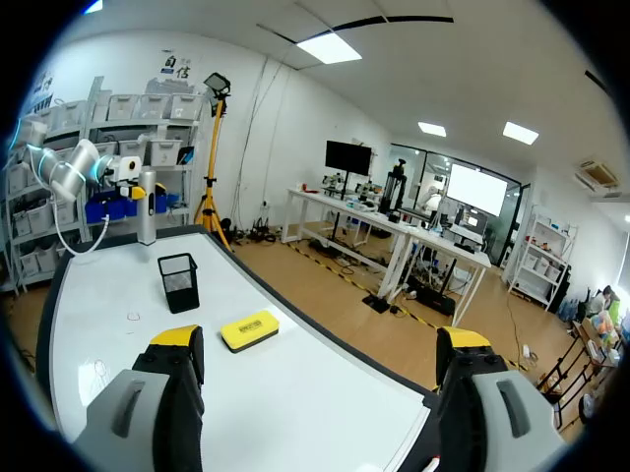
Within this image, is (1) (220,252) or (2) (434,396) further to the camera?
(1) (220,252)

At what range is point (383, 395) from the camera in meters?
0.26

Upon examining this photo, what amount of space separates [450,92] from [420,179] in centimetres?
341.3

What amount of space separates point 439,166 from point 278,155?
14.473 feet

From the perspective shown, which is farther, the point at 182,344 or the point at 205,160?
the point at 205,160

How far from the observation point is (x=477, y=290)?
2.47 metres

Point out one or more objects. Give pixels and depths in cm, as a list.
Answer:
- eraser (250, 330): 32.8 cm

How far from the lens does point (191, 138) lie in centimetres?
168.6

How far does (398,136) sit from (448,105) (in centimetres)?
310.0

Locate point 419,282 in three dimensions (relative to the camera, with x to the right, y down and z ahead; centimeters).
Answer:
(124.9, 52.7, 235.4)

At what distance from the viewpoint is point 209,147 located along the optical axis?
204.6 cm

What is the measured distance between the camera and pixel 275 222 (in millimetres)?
3326

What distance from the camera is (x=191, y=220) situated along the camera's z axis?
71.62 inches

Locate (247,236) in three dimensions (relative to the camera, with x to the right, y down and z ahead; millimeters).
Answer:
(-992, -58, 2724)

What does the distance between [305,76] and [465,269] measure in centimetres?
422.8

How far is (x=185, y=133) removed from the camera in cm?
164.9

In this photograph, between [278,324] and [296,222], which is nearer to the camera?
[278,324]

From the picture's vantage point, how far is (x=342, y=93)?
3.24m
